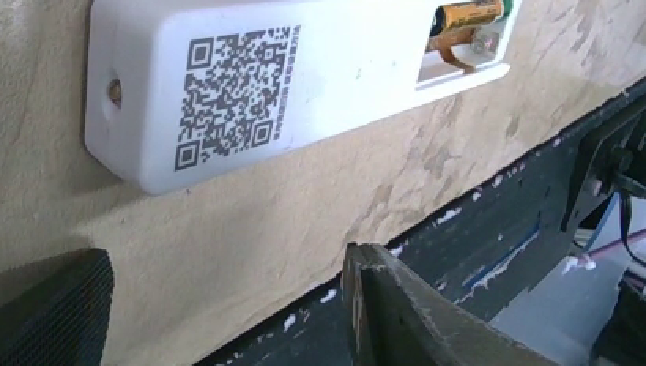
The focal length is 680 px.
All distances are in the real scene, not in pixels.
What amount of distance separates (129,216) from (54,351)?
0.162 ft

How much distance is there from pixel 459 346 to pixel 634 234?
1.618 ft

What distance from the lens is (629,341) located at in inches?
34.54

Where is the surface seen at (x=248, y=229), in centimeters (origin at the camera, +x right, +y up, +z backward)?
(-2.1, -1.3, -18.8)

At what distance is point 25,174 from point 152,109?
0.101 ft

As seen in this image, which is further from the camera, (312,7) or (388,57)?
(388,57)

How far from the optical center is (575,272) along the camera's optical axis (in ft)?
1.88

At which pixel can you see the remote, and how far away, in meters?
(303, 65), 0.137 meters

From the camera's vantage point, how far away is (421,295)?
11.8 cm

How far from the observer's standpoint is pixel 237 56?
0.394 feet

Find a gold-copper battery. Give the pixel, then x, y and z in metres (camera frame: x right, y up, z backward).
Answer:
(470,14), at (0.041, 0.047, -0.190)

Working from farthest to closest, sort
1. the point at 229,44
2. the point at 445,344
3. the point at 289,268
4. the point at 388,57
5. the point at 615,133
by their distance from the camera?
the point at 615,133 → the point at 289,268 → the point at 388,57 → the point at 229,44 → the point at 445,344

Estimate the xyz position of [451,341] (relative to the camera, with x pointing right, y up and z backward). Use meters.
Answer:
(0.017, -0.022, -0.096)

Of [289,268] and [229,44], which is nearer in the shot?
[229,44]

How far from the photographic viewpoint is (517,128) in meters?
0.33

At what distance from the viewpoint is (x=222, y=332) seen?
7.95 inches

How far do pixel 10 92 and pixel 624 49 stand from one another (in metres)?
0.39

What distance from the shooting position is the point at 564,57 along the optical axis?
335 mm

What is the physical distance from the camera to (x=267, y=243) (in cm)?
19.8
